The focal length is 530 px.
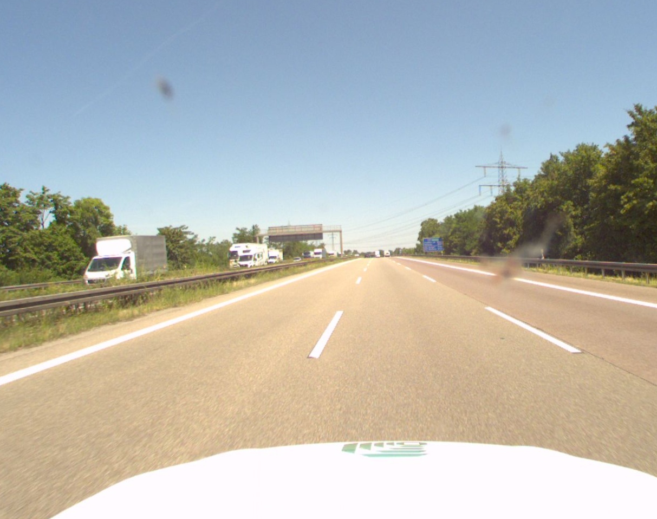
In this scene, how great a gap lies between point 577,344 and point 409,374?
305 centimetres

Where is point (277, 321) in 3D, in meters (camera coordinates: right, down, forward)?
(-1.05, 1.36, 11.97)

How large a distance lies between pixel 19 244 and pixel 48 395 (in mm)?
49317

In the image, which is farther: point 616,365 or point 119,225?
point 119,225

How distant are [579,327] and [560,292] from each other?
314 inches

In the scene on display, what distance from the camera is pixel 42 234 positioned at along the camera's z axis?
49963mm

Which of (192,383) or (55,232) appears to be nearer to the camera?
(192,383)

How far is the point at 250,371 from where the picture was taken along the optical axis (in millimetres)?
6924

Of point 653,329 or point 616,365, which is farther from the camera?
point 653,329

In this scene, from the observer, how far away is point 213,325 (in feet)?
39.0

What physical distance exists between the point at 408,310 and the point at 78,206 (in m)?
54.6

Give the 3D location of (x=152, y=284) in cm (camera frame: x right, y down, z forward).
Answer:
(-562, 77, 1787)

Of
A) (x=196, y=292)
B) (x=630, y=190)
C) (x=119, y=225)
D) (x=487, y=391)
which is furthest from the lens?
(x=119, y=225)

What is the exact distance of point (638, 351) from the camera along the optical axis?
699 centimetres

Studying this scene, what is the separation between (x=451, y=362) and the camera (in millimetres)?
6908

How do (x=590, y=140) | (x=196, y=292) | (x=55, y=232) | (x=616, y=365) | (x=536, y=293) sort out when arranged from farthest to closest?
(x=55, y=232) → (x=590, y=140) → (x=196, y=292) → (x=536, y=293) → (x=616, y=365)

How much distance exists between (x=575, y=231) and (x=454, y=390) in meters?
35.4

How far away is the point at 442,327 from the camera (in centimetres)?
1004

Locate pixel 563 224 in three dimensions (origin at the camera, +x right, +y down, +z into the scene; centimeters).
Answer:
(1752, -255, 3723)

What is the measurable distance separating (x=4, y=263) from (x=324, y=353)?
49161mm

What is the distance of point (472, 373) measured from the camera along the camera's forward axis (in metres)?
6.29

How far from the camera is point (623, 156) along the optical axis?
2592 cm

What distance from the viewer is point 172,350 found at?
8.92 meters
